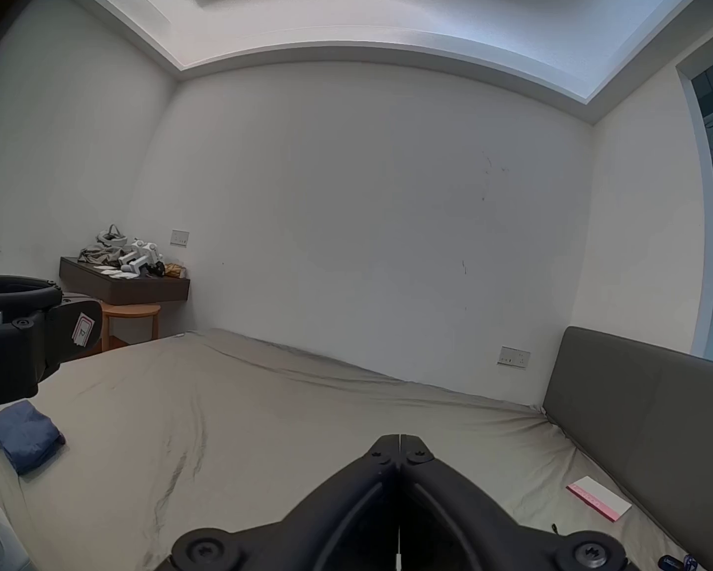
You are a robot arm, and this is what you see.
**What distance is pixel [245, 480] from the camera at? (Unit: metres) Answer in JSON.**
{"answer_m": 0.49}

**From where this photo was taken, how far away is pixel [461, 347]? (Unit: metres) Answer in JSON.**
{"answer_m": 1.35}

**What depth would a depth sensor at the camera report for pixel [342, 422]? (Unit: metres) Answer in JSON.**
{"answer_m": 0.84}

**Distance of pixel [589, 317] from the lens? (Unit: metres) Answer in JSON.**
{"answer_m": 1.06}

